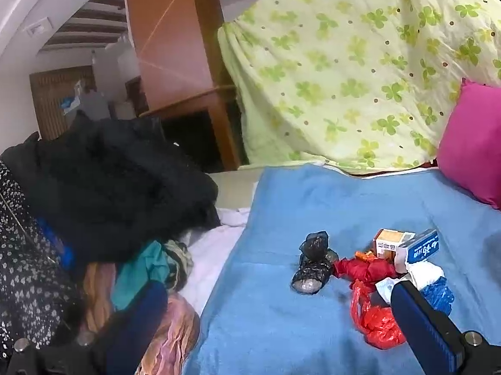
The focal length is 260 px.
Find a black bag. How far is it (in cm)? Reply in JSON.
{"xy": [314, 264], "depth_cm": 50.7}
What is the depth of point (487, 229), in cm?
49.5
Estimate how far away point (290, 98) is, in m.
1.131
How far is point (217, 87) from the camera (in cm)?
106.3
